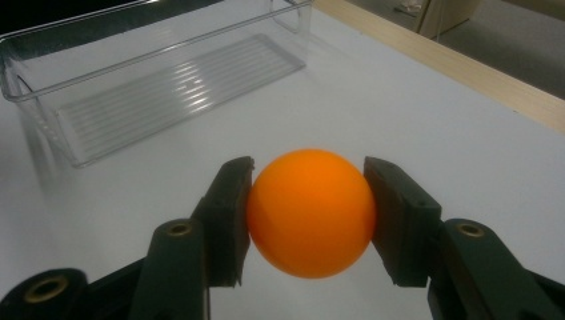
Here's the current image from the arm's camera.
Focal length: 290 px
the orange ball width, estimated: 3.6 centimetres.
measured depth of the orange ball: 7.6 centimetres.
